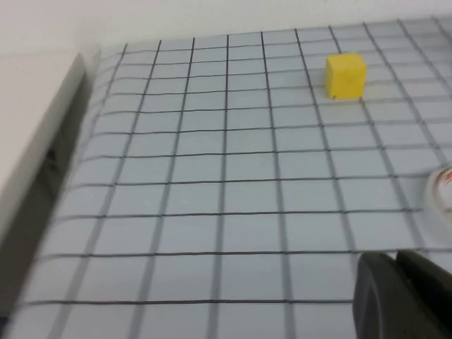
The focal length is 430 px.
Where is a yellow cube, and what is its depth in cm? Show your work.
Location: (345, 75)
Opposite edges: (345, 53), (345, 99)
Size in pixels = 99 − 53 = 46 px
Actual size ≈ 4.9 cm
Depth = focal length × actual size ÷ size in pixels = 430 × 4.9 ÷ 46 = 45.8 cm
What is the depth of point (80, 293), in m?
0.291
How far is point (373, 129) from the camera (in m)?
0.419
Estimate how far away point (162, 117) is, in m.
0.459
